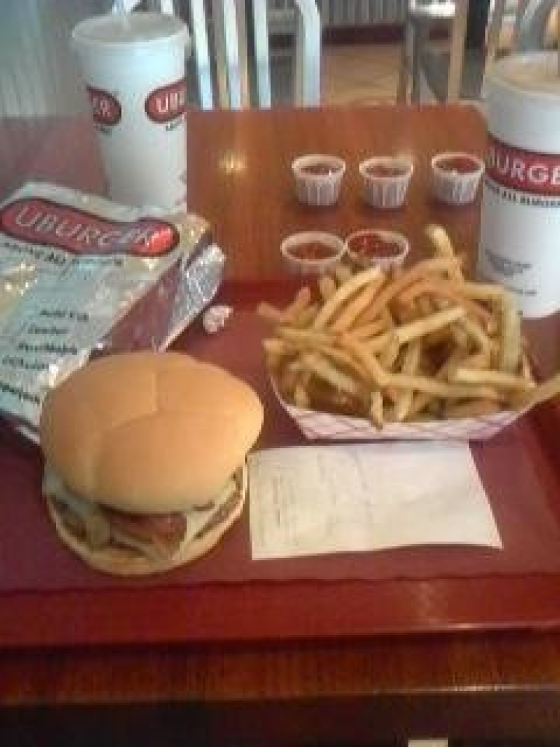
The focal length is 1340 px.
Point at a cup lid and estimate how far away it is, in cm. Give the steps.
Location: (130, 31)
Opposite edges: (72, 32), (187, 28)
Size in pixels = sqrt((187 - 72)^2 + (32 - 28)^2) = 115 px
Physical size ≈ 8.3 cm
Distance = focal length * physical size / size in pixels = 1340 * 8.3 / 115 = 96.7 cm
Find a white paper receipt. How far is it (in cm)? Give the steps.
Location: (367, 497)
Opposite edges: (251, 502), (486, 497)
Size in pixels = sqrt((486 - 251)^2 + (502 - 497)^2) = 235 px
Physical size ≈ 13.1 cm
Distance = focal length * physical size / size in pixels = 1340 * 13.1 / 235 = 74.7 cm
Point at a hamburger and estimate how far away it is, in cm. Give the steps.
Location: (147, 458)
Opposite edges: (78, 553), (213, 365)
Size in pixels = sqrt((213 - 78)^2 + (553 - 365)^2) = 231 px
Physical size ≈ 12.5 cm
Distance = focal length * physical size / size in pixels = 1340 * 12.5 / 231 = 72.5 cm
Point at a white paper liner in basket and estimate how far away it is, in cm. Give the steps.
Location: (393, 430)
Opposite edges: (290, 417), (519, 417)
Size in pixels = 519 - 290 = 229 px
Physical size ≈ 13.1 cm
Distance = focal length * physical size / size in pixels = 1340 * 13.1 / 229 = 76.7 cm
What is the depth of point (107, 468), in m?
0.706
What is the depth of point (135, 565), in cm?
70.7
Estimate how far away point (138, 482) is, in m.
0.702
